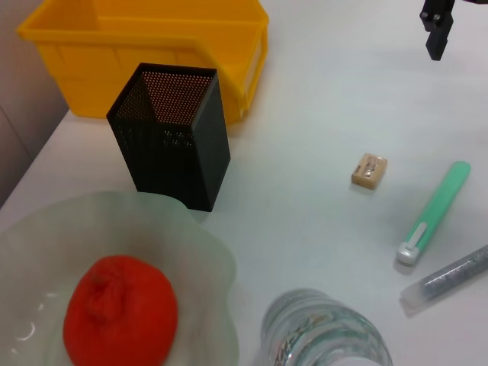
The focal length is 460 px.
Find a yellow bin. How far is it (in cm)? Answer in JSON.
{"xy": [92, 42], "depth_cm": 43.2}
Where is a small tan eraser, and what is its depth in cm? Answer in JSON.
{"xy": [368, 173], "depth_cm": 42.5}
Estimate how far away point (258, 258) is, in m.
0.39
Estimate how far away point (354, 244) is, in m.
0.39
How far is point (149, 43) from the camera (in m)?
0.42
